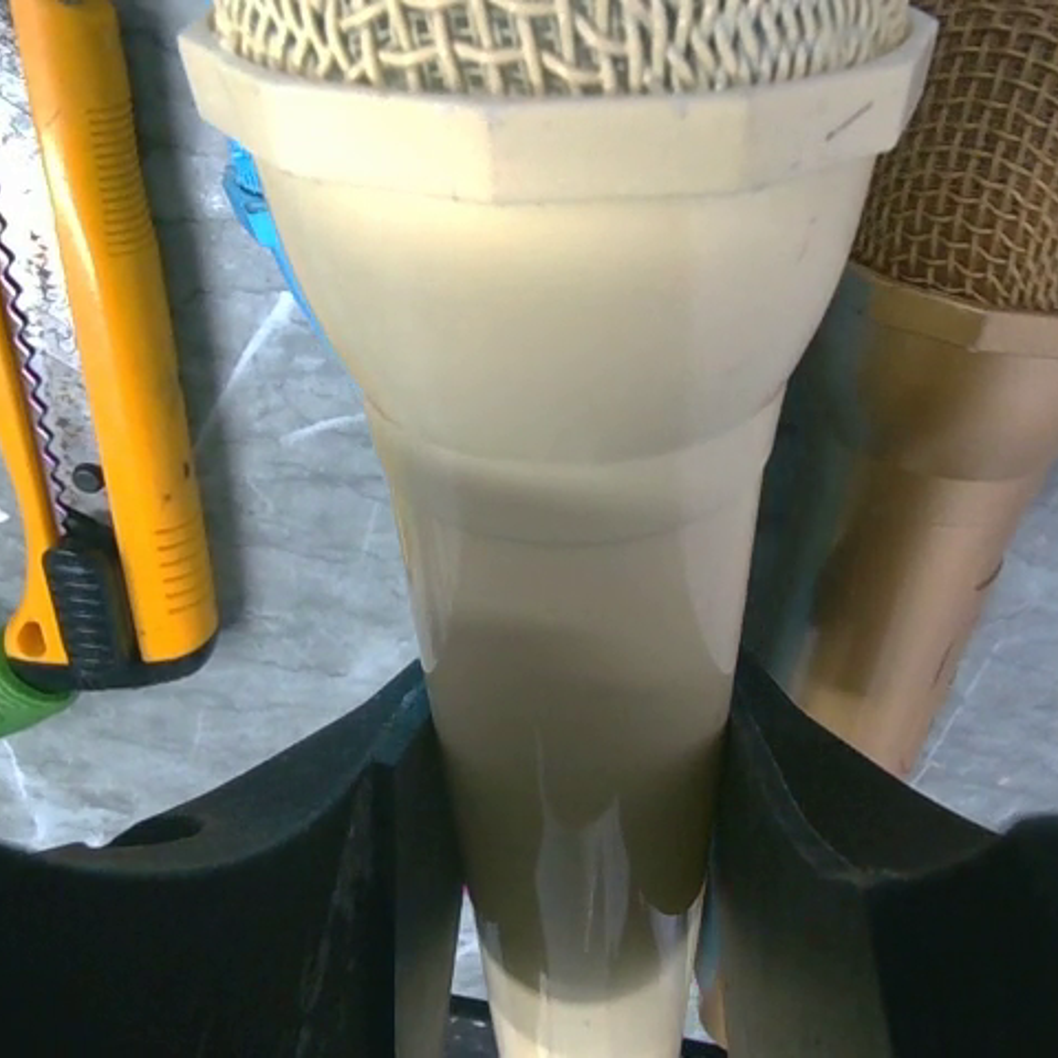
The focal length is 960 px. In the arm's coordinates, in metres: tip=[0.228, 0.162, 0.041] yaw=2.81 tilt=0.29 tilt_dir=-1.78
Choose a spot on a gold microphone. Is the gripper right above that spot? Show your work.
Gold microphone: at (999, 265)
Going straight down, the gripper lands at: (591, 644)
Error right in the image: about 0.048 m
Error up in the image: about 0.064 m
Image right, in the arm's axes = (cos(yaw), sin(yaw)) = (cos(2.81), sin(2.81)) = (-0.946, 0.326)
Image up, in the arm's axes = (-sin(yaw), cos(yaw)) = (-0.326, -0.946)
Move = error right * image right + error up * image up = 0.048 * (-0.946, 0.326) + 0.064 * (-0.326, -0.946) = (-0.066, -0.045) m
Goal = tip + move = (0.228, 0.162) + (-0.066, -0.045) = (0.162, 0.117) m
Length of the move = sqrt((-0.066)^2 + (-0.045)^2) = 0.080 m
Lined up (within 0.02 m)? 0.080 >= 0.02, so no
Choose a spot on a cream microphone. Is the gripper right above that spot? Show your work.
Cream microphone: at (558, 375)
Going straight down, the gripper lands at: (591, 644)
Error right in the image: about 0.003 m
Error up in the image: about 0.069 m
Image right, in the arm's axes = (cos(yaw), sin(yaw)) = (cos(2.81), sin(2.81)) = (-0.946, 0.326)
Image up, in the arm's axes = (-sin(yaw), cos(yaw)) = (-0.326, -0.946)
Move = error right * image right + error up * image up = 0.003 * (-0.946, 0.326) + 0.069 * (-0.326, -0.946) = (-0.025, -0.064) m
Goal = tip + move = (0.228, 0.162) + (-0.025, -0.064) = (0.203, 0.098) m
Length of the move = sqrt((-0.025)^2 + (-0.064)^2) = 0.069 m
Lined up (within 0.02 m)? 0.069 >= 0.02, so no
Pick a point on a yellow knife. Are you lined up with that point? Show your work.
Yellow knife: at (95, 331)
Going straight down, the gripper lands at: (591, 644)
Error right in the image: about -0.074 m
Error up in the image: about 0.044 m
Image right, in the arm's axes = (cos(yaw), sin(yaw)) = (cos(2.81), sin(2.81)) = (-0.946, 0.326)
Image up, in the arm's axes = (-sin(yaw), cos(yaw)) = (-0.326, -0.946)
Move = error right * image right + error up * image up = -0.074 * (-0.946, 0.326) + 0.044 * (-0.326, -0.946) = (0.056, -0.066) m
Goal = tip + move = (0.228, 0.162) + (0.056, -0.066) = (0.284, 0.096) m
Length of the move = sqrt(0.056^2 + (-0.066)^2) = 0.087 m
Lined up (within 0.02 m)? 0.087 >= 0.02, so no
